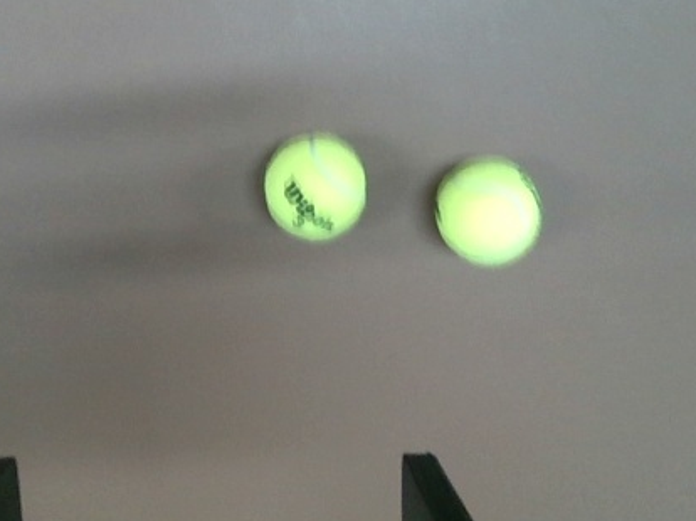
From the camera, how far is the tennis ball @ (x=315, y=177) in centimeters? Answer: 40.7 centimetres
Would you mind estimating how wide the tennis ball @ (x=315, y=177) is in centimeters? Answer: 6.5 centimetres
